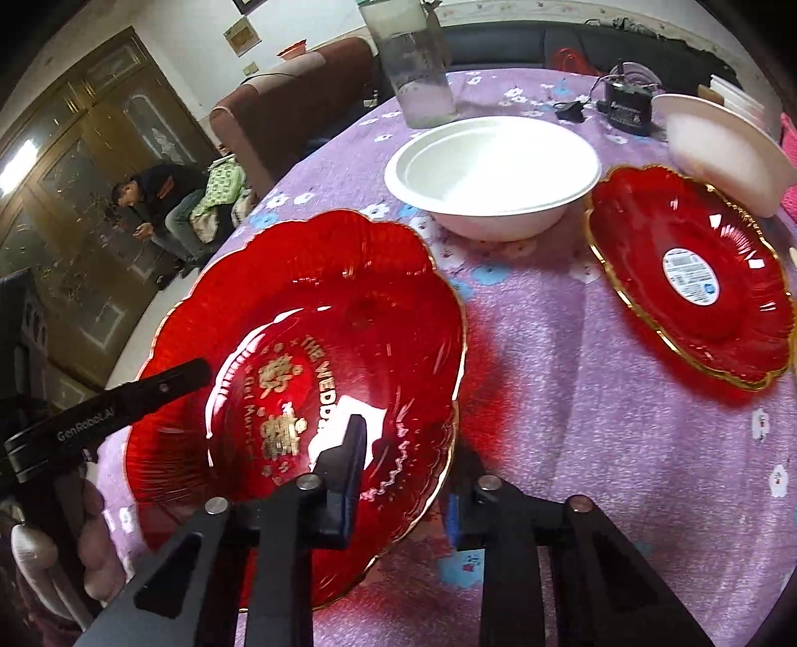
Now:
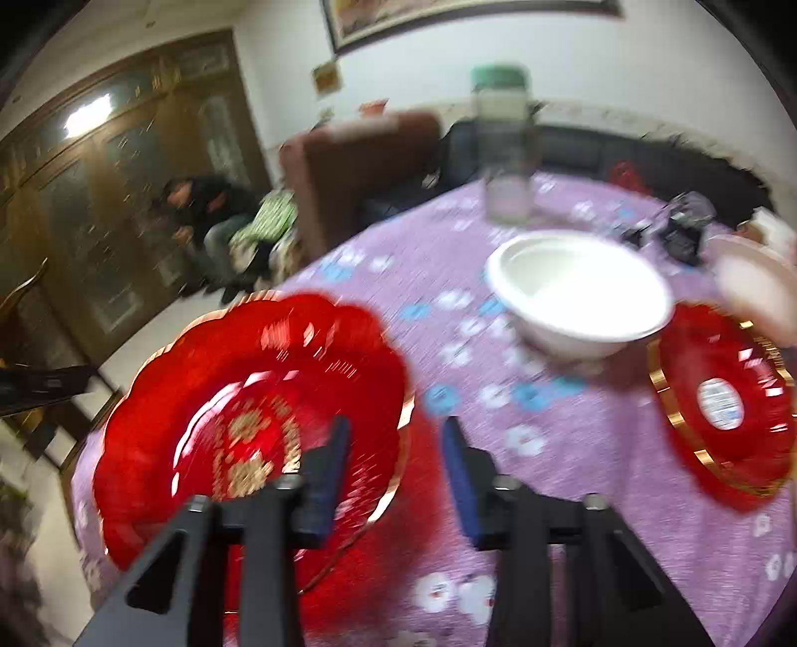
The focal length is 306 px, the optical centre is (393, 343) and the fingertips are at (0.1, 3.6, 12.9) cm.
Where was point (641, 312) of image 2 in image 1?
[565, 177]
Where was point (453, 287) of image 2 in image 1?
[372, 200]
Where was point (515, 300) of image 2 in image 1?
[418, 198]
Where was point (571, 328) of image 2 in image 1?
[478, 212]
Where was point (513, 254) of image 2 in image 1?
[416, 152]
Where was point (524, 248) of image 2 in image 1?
[429, 143]
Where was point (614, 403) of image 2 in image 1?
[549, 284]
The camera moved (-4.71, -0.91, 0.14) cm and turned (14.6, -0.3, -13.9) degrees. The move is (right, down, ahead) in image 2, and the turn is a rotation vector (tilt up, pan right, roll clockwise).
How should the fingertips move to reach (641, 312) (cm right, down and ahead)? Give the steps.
Match in image 1: (565, 177)
Lens distortion: too large to triangulate
Estimated depth ~ 15.5 cm
Right of the camera ~ 16.7 cm
Down from the camera ~ -2.1 cm
Offset = (right, down, depth) - fingertips = (16.7, -2.1, 15.5) - (0.1, 3.6, 12.9) = (16.6, -5.7, 2.6) cm
Would the fingertips close on that exact spot? no
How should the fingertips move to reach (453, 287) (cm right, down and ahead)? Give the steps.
Match in image 1: (372, 200)
Lens distortion: small
With the camera's turn undone = (372, 200) rotated by (-14.6, 0.3, 13.9) degrees = (398, 285)
Disparity in x = 398 - 453 = -55 px
Pixels from centre = 398 - 393 = 5 px
Depth = (focal length * move right - pixels from centre * move ahead) / disparity = (306 * (-4.71) - 5 * 0.14) / (-55) = (-1441.26 - 0.7) / (-55) = -1441.96 / (-55) = 26.2 cm
Right of the camera = (x - centre x) * depth / focal length = (453 - 393) * 26.2 / 306 = 5.1 cm
Down from the camera = (y - centre y) * depth / focal length = (287 - 343) * 26.2 / 306 = -4.8 cm
Offset = (right, down, depth) - fingertips = (5.1, -4.8, 26.2) - (0.1, 3.6, 12.9) = (5.0, -8.4, 13.3) cm
Would the fingertips close on that exact spot? no
